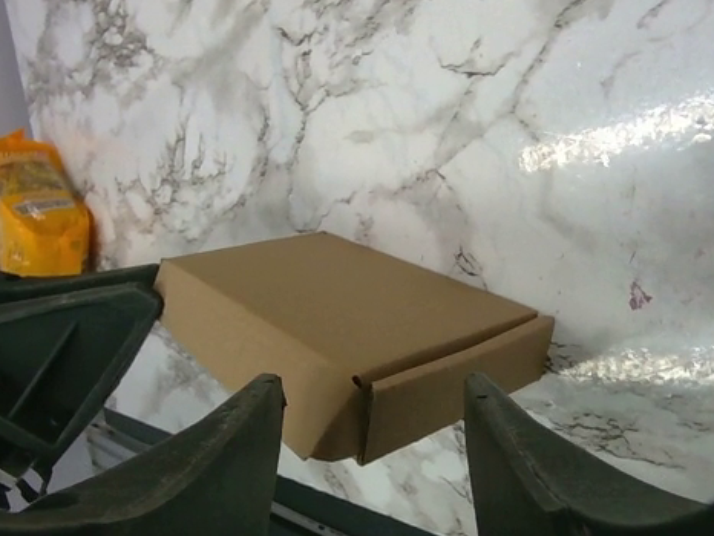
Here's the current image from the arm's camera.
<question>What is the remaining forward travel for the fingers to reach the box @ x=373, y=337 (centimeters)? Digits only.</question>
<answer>2.8</answer>
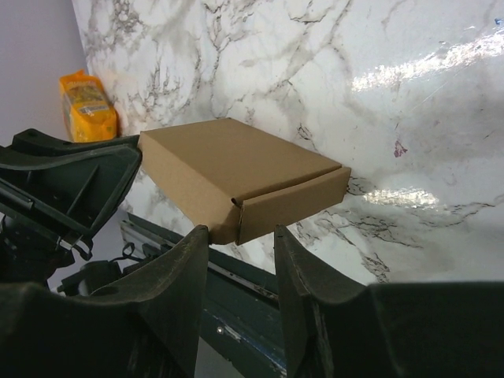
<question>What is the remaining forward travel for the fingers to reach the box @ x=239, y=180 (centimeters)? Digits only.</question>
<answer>2.6</answer>
